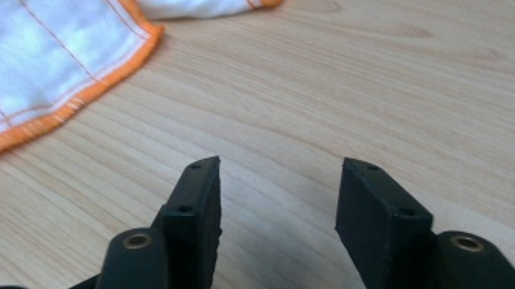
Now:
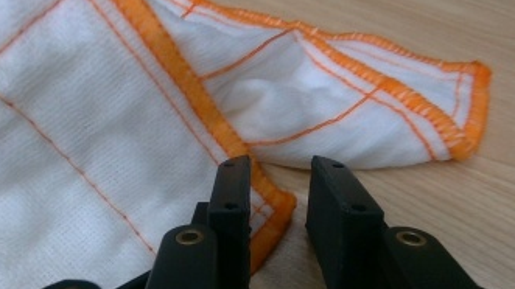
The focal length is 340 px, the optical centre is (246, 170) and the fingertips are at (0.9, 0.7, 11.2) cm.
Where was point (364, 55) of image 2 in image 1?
out of view
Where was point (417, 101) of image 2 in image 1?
out of view
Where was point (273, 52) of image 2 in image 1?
out of view
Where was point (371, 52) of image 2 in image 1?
out of view
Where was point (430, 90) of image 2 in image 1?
out of view
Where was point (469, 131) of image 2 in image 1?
out of view
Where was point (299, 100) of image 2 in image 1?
out of view
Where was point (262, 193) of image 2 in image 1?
[144, 28]
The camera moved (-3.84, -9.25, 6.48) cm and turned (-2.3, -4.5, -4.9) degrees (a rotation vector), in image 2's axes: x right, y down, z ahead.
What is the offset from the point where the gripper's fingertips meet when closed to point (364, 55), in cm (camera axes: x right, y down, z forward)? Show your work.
Same point in image 1: out of view, so can't triangulate
Depth ≈ 14.1 cm
Right of the camera = (x - centre x) × depth / focal length = (364 - 246) × 14.1 / 340 = 4.9 cm
Down from the camera = (y - centre y) × depth / focal length = (55 - 170) × 14.1 / 340 = -4.8 cm
Offset = (right, down, depth) - fingertips = (4.9, -4.8, 14.1) - (0.9, 0.7, 11.2) = (4.0, -5.5, 2.9) cm
Between the fingers? no
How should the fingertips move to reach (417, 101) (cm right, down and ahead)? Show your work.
Same point in image 1: out of view, so can't triangulate
Depth ≈ 12.2 cm
Right of the camera = (x - centre x) × depth / focal length = (417 - 246) × 12.2 / 340 = 6.1 cm
Down from the camera = (y - centre y) × depth / focal length = (101 - 170) × 12.2 / 340 = -2.5 cm
Offset = (right, down, depth) - fingertips = (6.1, -2.5, 12.2) - (0.9, 0.7, 11.2) = (5.2, -3.2, 1.0) cm
Between the fingers? no
